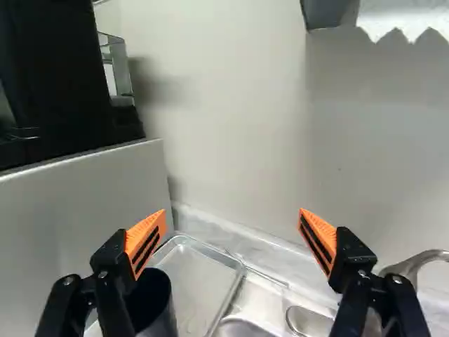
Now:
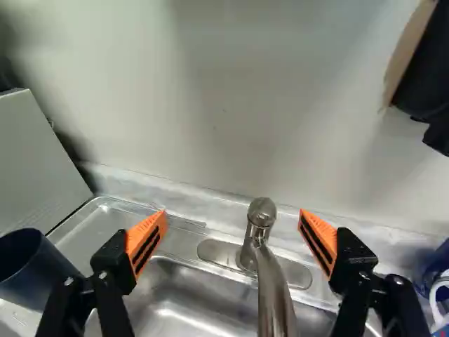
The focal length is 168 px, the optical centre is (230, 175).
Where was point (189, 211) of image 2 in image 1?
[270, 266]
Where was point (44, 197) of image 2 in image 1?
hidden
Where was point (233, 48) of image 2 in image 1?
[365, 120]
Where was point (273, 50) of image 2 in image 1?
[410, 125]
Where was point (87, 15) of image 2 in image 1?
[226, 88]
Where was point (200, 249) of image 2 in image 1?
[289, 317]
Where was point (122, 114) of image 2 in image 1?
[226, 165]
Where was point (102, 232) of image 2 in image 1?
[181, 274]
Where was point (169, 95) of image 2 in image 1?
[282, 153]
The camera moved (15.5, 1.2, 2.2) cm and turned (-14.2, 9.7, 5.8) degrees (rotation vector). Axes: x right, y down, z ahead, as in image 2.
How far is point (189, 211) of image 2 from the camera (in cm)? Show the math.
In image 1: (270, 266)
Lens distortion: small
With the camera's turn undone = (270, 266) rotated by (14.2, -9.7, -5.8) degrees = (244, 213)
Parallax in x = 244 - 189 = 55 px
Pixels from centre = 244 - 230 = 14 px
Depth = (focal length × move right - pixels from centre × move ahead) / parallax = (168 × 15.5 - 14 × 2.2) / 55 = (2604 - 30.8) / 55 = 2573.2 / 55 = 46.8 cm
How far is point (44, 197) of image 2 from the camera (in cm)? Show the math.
In image 1: hidden, so can't triangulate
Estimated depth ≈ 36.9 cm
